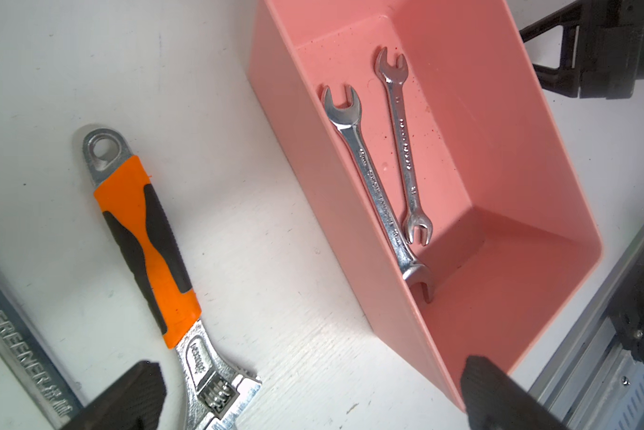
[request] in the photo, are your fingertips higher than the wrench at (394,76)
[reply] No
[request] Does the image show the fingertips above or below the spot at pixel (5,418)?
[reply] Above
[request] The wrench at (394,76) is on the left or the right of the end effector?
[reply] Right
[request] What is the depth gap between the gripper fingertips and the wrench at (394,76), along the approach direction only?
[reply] Roughly 20.9 cm
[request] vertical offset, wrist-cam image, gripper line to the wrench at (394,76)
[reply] Up by 5.1 cm
